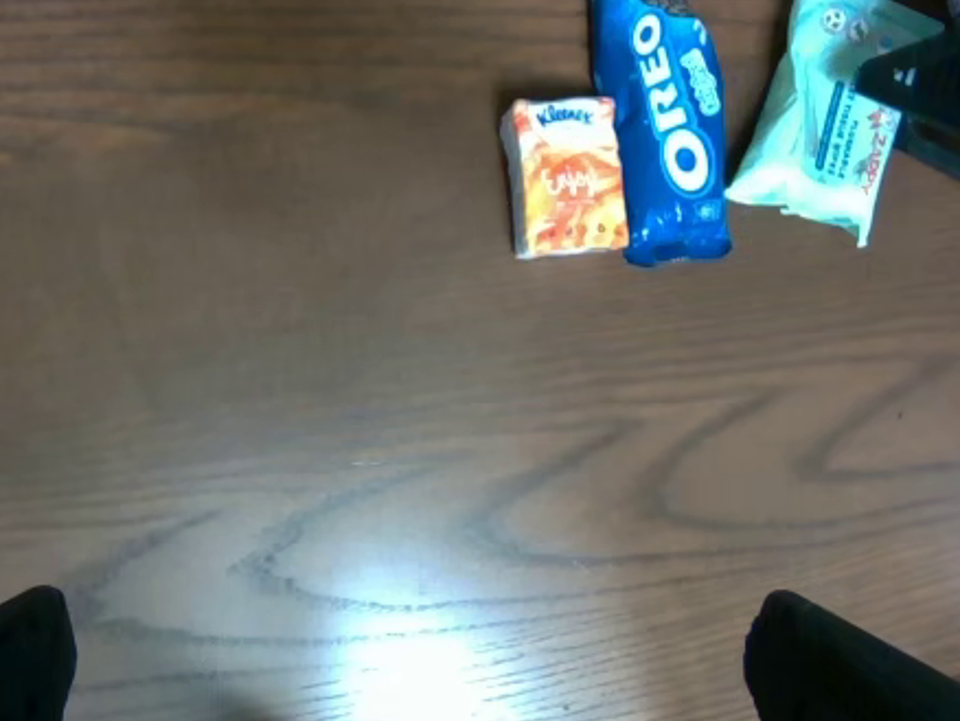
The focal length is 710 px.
**Two claims: the pale green packet at [823, 143] is to the left of the blue packet at [656, 58], or the pale green packet at [823, 143] is to the right of the blue packet at [656, 58], from the camera's view. Which direction appears in the false claim: right or left? Format: JSON**
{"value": "left"}

**After a horizontal mirror of the image, is the blue packet at [656, 58] found to the left or right of the pale green packet at [823, 143]? Format: JSON**
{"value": "right"}

